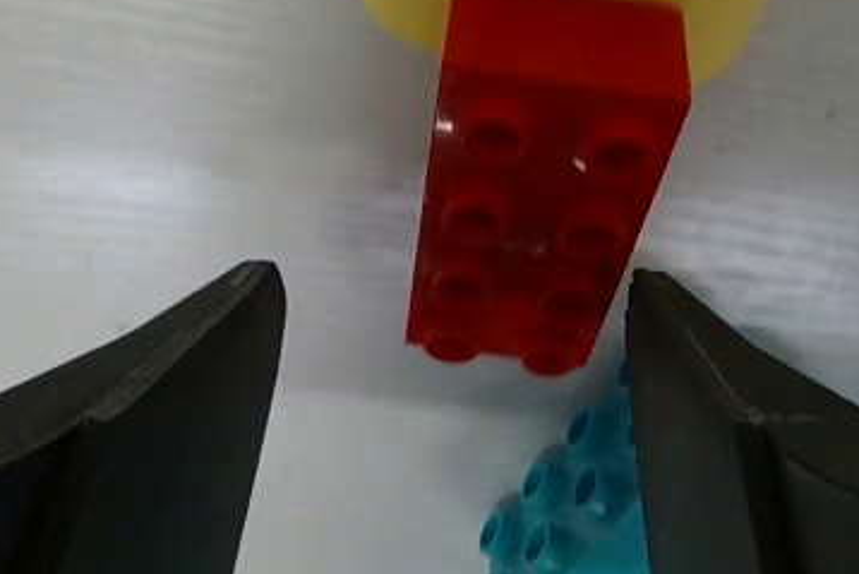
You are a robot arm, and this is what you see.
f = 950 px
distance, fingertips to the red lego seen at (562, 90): 4.5 centimetres
